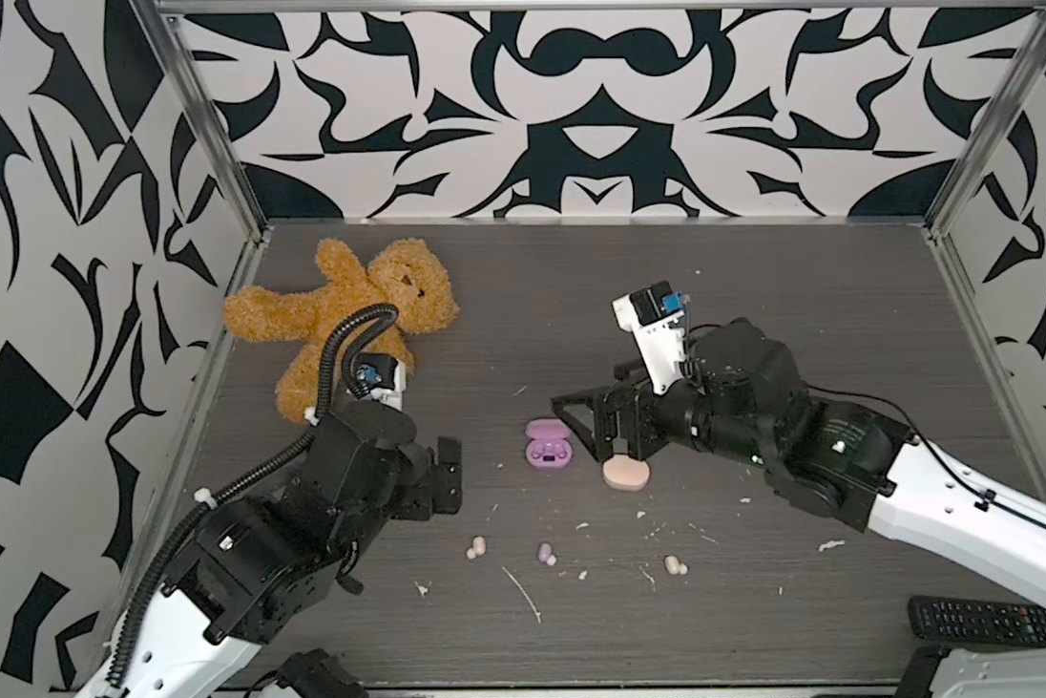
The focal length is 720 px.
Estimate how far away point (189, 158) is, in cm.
108.5
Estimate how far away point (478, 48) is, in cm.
104.0
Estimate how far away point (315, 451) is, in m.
0.506
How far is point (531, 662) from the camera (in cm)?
80.7
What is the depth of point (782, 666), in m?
0.805
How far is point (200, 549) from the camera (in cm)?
46.6
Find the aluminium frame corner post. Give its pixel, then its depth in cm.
(989, 138), 112.8 cm
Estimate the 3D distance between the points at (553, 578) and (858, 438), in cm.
47.0
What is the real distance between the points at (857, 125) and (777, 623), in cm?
75.6
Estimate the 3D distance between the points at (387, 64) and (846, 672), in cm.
98.4
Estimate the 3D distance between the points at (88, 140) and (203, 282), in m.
0.323
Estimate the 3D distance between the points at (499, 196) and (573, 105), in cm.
22.0
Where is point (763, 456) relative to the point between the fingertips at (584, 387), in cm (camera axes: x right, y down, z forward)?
13.1, 3.2, -16.9
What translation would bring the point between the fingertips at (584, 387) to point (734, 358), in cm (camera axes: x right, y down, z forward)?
10.5, -4.3, -18.5
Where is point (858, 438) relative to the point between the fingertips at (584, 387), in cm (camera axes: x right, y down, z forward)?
19.5, 1.5, -18.6
